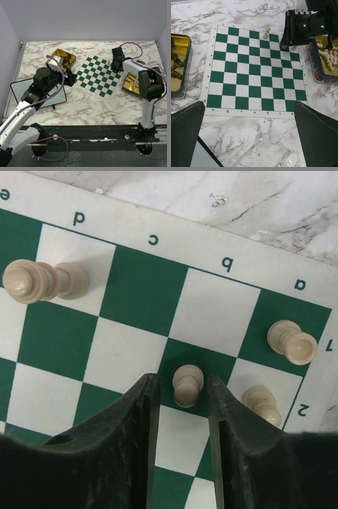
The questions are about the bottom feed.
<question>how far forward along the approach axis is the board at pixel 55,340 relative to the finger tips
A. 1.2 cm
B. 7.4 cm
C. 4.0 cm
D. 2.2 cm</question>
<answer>D</answer>
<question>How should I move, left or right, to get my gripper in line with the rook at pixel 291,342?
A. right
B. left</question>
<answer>A</answer>
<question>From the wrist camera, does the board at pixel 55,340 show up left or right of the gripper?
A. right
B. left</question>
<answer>B</answer>
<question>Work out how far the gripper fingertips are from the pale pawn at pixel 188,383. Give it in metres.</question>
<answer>0.005 m.</answer>
